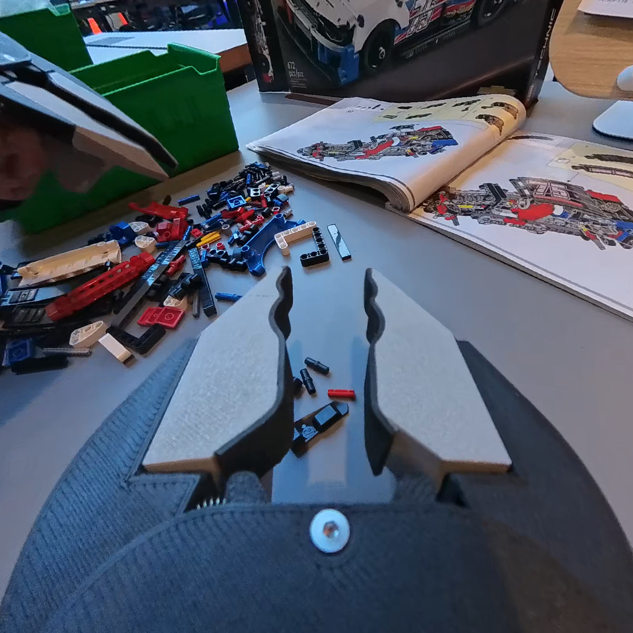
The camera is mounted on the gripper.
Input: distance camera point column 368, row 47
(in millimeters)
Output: Close to 433 millimeters.
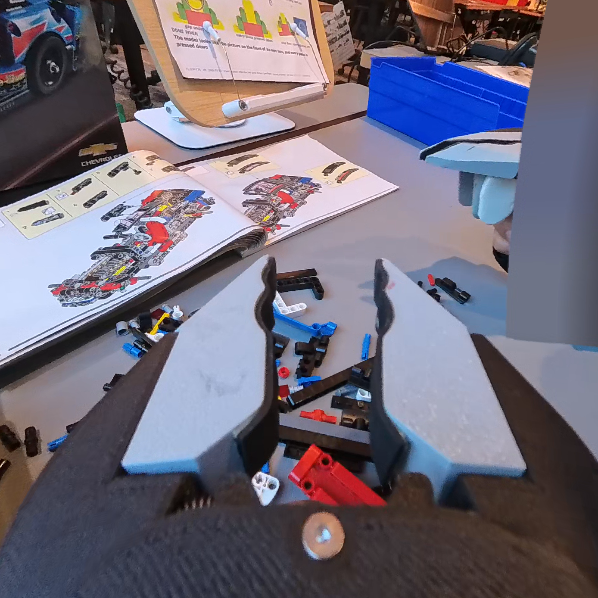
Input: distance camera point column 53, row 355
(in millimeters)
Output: Close to 253 millimeters.
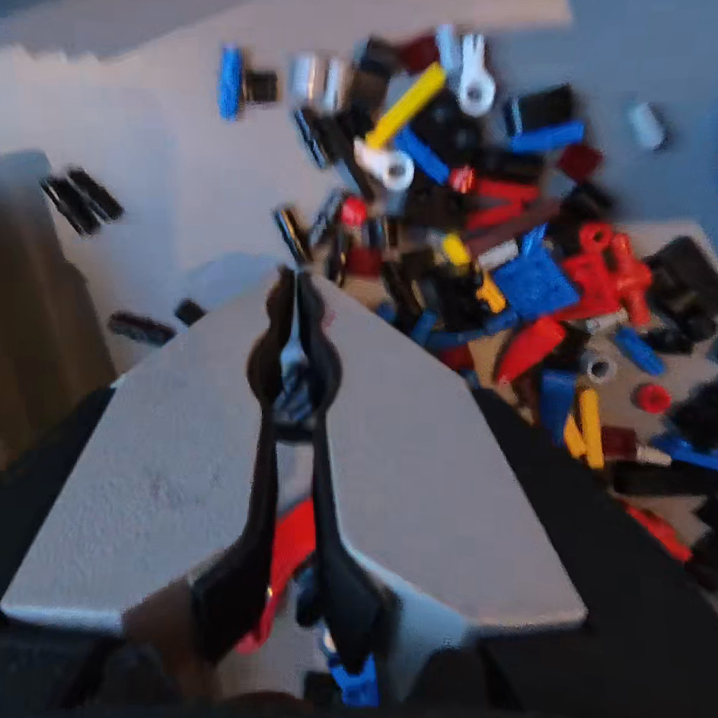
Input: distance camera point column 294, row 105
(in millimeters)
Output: Close to 148 millimeters.
